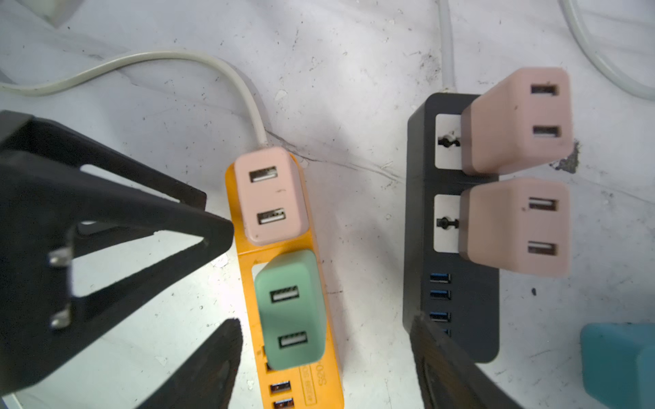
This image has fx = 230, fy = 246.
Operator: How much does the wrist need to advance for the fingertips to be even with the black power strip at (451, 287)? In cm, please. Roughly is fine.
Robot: 4
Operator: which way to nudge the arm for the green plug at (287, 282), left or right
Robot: left
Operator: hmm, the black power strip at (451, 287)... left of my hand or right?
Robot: right
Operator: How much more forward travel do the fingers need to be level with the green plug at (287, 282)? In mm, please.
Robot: 12
